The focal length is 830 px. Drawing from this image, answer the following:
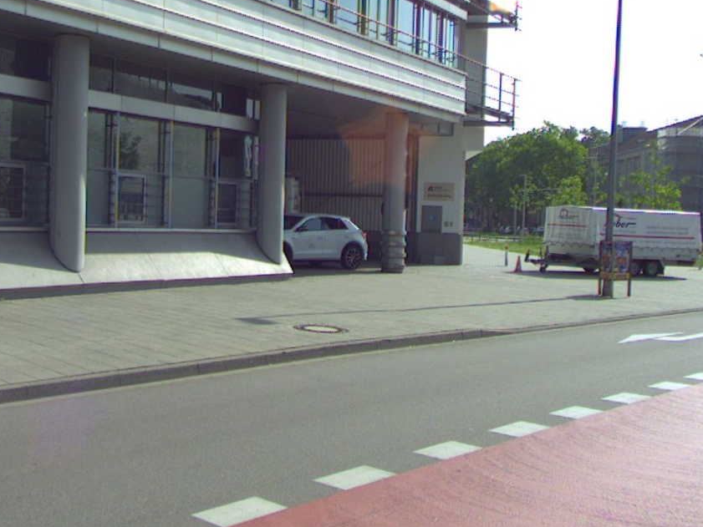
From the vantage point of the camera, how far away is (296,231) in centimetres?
2287

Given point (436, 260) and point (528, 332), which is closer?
point (528, 332)

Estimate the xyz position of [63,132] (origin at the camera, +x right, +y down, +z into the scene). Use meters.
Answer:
(-4.78, -2.12, 13.26)

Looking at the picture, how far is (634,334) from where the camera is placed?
13.4 meters

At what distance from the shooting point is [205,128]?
17.9 m

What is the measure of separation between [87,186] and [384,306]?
17.8 feet

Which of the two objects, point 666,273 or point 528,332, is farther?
point 666,273

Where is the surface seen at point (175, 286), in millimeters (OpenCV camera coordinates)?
(-3264, 429, 15282)

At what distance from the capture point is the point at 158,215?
1635 cm

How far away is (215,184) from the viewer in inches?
703

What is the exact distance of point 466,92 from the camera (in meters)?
29.9

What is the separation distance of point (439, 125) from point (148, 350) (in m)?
21.4

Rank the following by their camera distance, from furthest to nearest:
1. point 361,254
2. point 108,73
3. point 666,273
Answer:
point 666,273, point 361,254, point 108,73

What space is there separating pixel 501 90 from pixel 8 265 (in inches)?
802

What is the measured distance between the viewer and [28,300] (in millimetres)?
11906

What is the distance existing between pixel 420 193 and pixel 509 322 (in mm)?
16299

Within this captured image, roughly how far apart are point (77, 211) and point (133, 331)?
180 inches

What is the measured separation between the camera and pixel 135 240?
15328mm

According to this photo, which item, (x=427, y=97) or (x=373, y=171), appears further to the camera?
(x=373, y=171)

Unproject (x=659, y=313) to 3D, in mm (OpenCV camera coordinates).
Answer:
(5585, 870, 17289)

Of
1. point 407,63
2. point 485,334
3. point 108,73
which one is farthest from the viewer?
point 407,63

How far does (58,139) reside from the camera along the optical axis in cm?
1332

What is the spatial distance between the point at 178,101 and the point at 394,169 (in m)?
8.42
